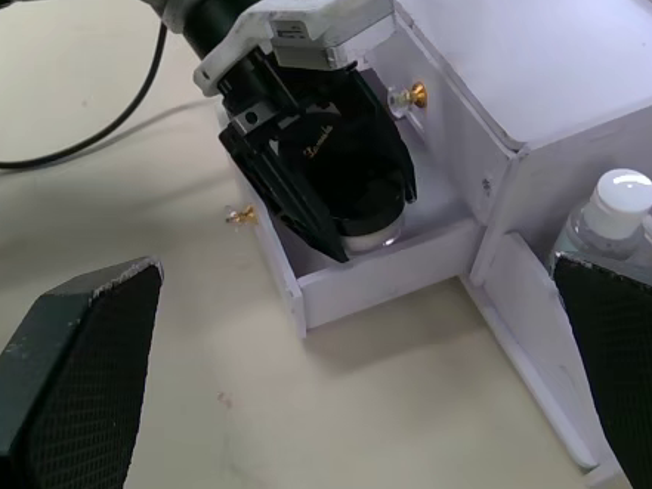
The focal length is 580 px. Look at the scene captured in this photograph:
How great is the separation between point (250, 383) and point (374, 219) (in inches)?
4.38

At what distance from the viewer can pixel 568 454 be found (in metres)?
0.294

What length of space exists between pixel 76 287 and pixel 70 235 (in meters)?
0.309

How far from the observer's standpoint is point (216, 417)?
11.85 inches

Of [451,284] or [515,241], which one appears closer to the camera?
[515,241]

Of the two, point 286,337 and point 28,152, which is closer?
point 286,337

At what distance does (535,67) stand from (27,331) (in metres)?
0.267

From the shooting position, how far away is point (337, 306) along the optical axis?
0.316 meters

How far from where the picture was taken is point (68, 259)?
13.86 inches

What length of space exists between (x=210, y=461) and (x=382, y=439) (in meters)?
0.086

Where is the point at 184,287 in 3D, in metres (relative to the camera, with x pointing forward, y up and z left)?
(0.343, -0.025, 0.084)

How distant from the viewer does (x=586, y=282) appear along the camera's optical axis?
9.6 cm

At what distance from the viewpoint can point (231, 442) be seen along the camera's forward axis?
29.4 cm

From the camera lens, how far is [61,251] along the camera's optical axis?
13.97 inches

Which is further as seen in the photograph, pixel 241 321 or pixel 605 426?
pixel 241 321

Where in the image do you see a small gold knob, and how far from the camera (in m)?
(407, 95), 0.301 m

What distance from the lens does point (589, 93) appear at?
0.872 ft

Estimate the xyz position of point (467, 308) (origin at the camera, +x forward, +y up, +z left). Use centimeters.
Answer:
(33.9, -3.6, -8.2)
